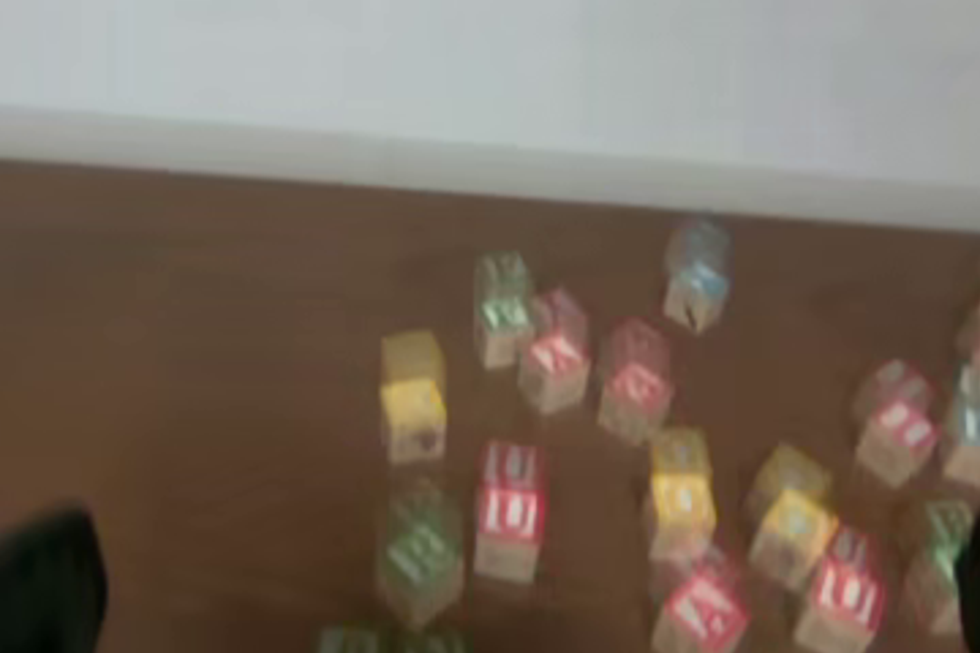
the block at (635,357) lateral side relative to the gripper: right
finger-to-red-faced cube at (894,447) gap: 44.7 cm
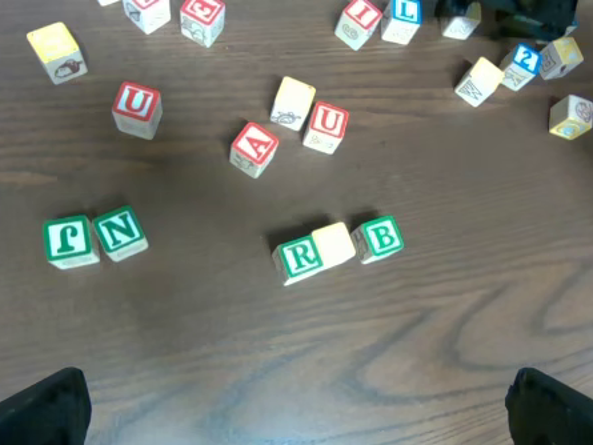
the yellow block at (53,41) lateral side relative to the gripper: left
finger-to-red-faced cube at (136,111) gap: 30.7 cm
